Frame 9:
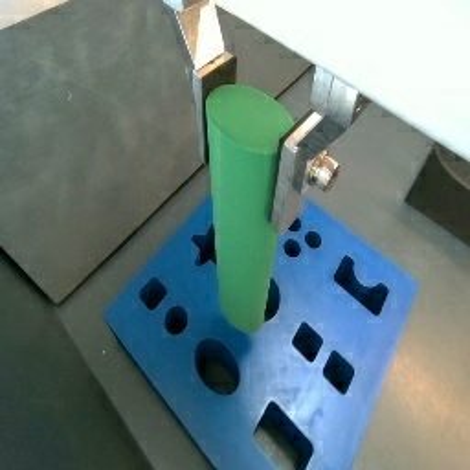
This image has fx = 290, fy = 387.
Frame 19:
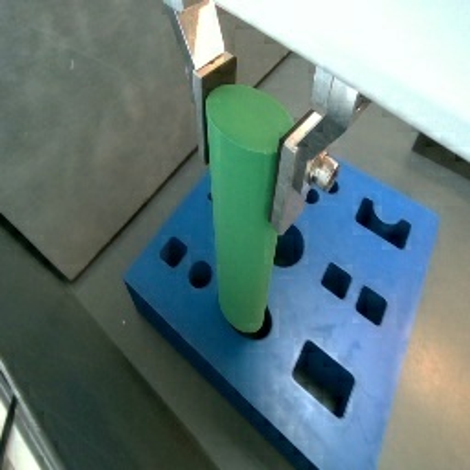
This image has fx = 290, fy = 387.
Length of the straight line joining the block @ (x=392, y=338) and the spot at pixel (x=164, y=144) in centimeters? 30.6 centimetres.
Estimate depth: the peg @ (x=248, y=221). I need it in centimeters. 15.1 centimetres.
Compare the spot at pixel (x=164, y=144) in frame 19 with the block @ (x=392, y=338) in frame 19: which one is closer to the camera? The block @ (x=392, y=338) in frame 19.
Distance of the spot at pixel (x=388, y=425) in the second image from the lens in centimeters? 25.2 centimetres.
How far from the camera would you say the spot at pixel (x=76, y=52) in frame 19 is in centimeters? 31.9 centimetres.
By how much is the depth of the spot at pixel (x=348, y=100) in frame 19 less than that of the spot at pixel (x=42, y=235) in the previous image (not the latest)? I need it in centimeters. 22.2 centimetres.
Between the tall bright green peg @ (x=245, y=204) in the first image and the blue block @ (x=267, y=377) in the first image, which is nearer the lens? The tall bright green peg.
